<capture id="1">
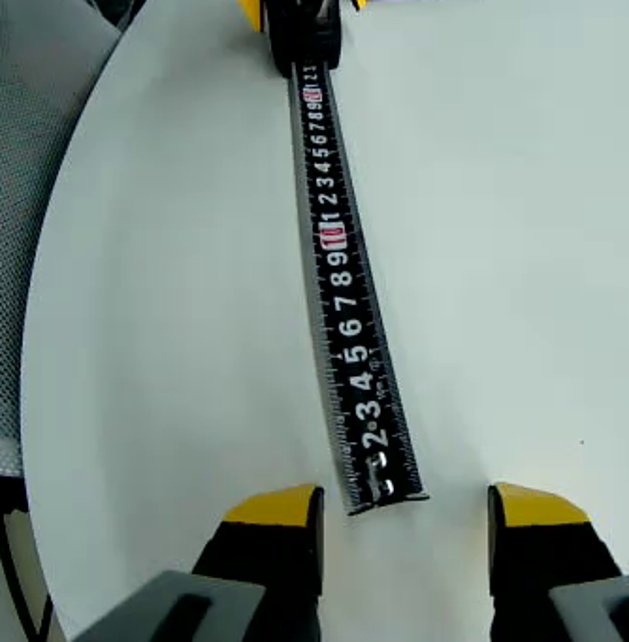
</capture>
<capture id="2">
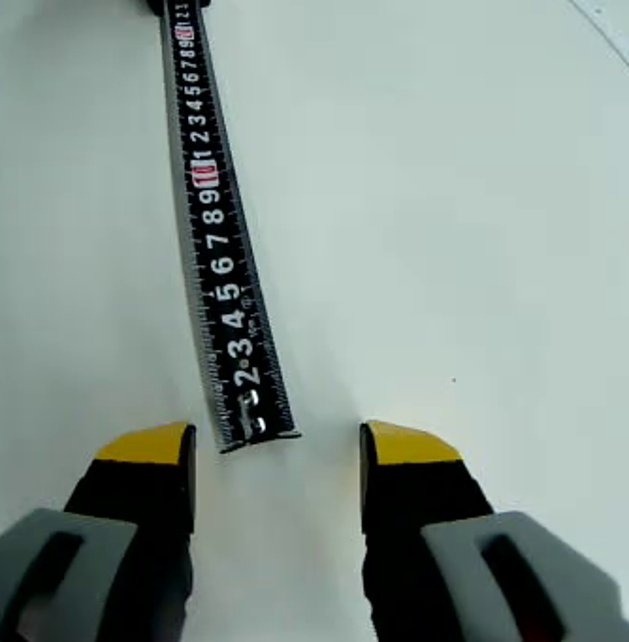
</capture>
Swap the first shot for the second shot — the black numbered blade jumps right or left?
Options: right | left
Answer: left
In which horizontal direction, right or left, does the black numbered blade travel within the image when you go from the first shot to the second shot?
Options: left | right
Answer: left
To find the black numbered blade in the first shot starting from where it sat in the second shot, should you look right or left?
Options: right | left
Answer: right
